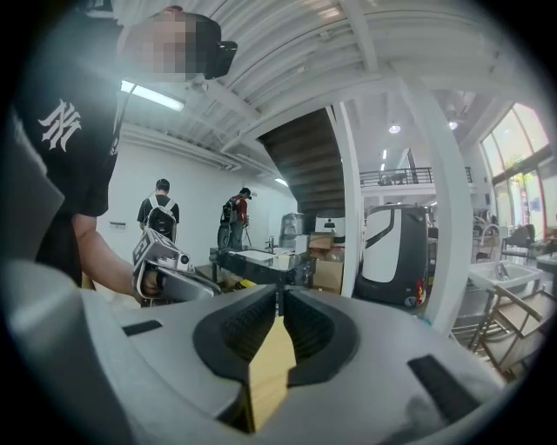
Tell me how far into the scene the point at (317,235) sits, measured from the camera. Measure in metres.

Somewhere near 1.803 m.

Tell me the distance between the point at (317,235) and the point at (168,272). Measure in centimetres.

Roughly 180.1 cm.

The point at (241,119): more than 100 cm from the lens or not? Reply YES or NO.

YES

